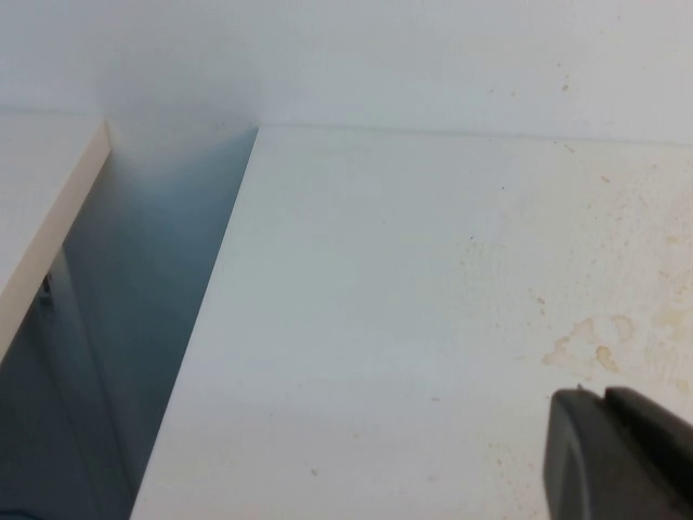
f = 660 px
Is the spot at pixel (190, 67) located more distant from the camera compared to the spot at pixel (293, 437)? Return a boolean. True
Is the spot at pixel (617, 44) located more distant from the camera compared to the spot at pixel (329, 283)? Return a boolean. True
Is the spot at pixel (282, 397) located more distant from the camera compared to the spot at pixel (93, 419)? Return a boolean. False
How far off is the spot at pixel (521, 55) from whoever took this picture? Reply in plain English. About 55.7 cm from the camera.
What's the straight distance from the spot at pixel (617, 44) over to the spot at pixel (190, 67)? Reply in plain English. Best guess: 36.2 cm.
